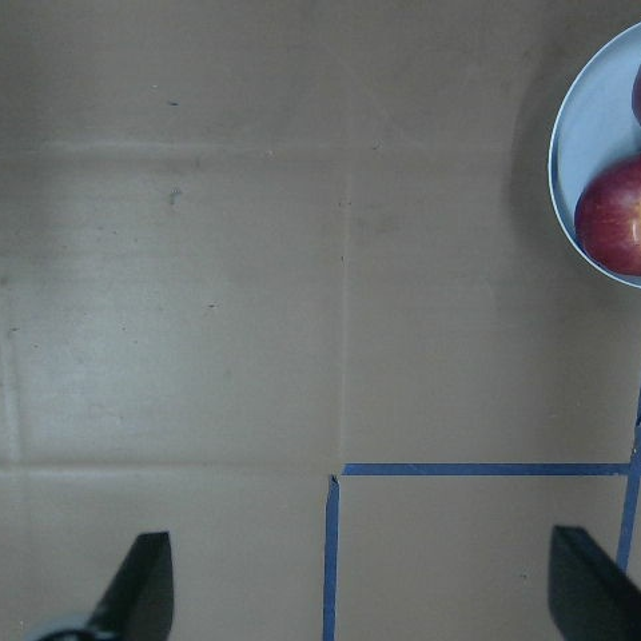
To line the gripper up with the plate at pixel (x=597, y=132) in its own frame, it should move 181 millimeters to the right and 159 millimeters up.
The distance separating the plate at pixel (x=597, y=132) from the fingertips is 372 millimeters.
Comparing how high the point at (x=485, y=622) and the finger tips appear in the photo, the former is lower.
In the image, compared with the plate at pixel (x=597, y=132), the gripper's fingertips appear lower.
